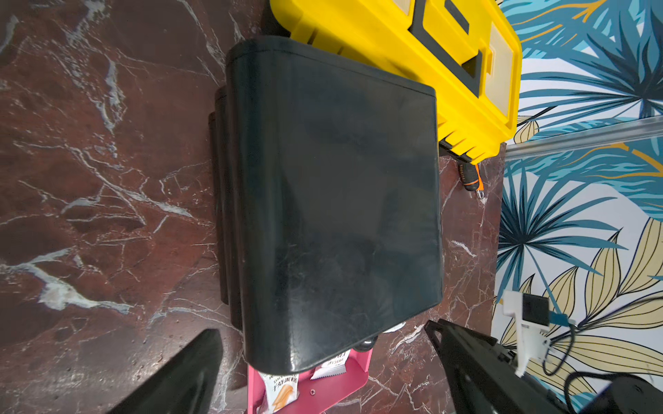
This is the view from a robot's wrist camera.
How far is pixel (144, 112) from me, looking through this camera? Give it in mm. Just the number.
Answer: 247
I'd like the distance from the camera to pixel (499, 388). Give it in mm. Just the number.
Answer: 65
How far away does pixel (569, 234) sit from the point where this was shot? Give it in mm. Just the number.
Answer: 619
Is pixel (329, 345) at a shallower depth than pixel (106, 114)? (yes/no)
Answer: Yes
